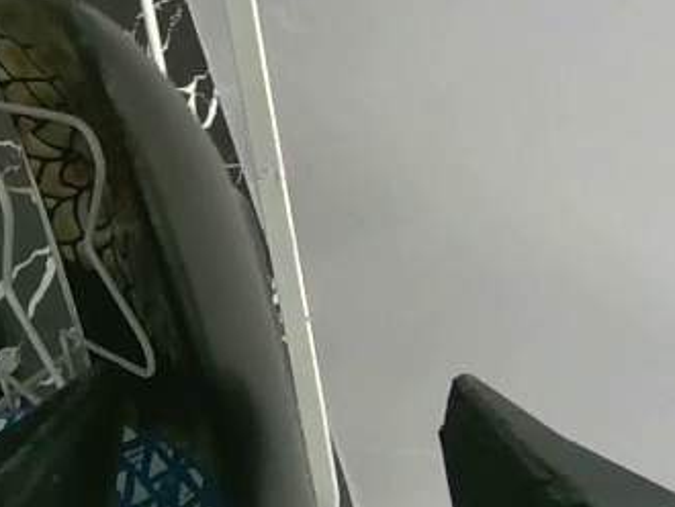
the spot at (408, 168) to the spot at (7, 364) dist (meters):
0.209
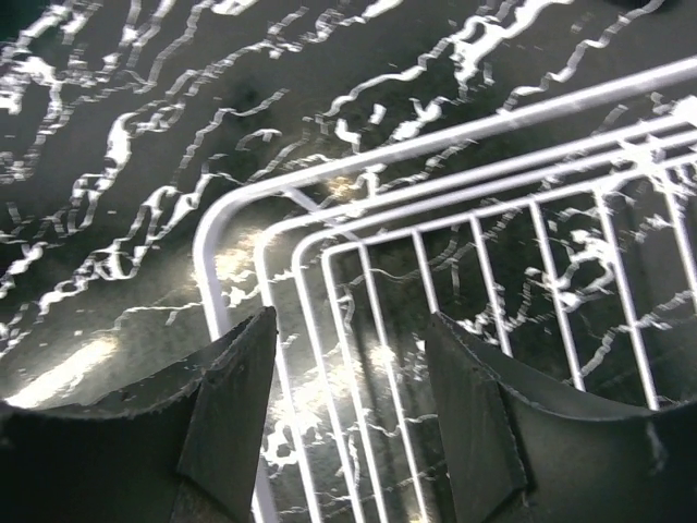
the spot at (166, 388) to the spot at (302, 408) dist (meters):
0.186
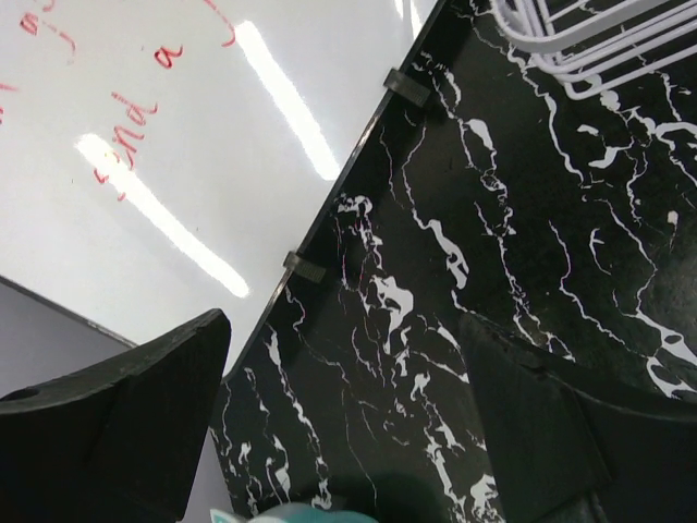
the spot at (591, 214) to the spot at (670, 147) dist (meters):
0.051
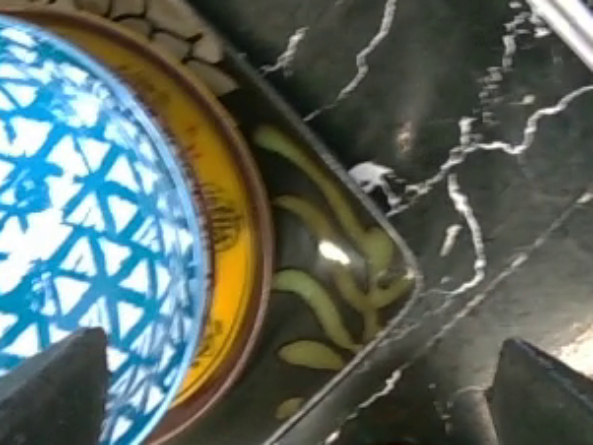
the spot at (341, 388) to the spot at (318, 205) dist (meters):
0.075
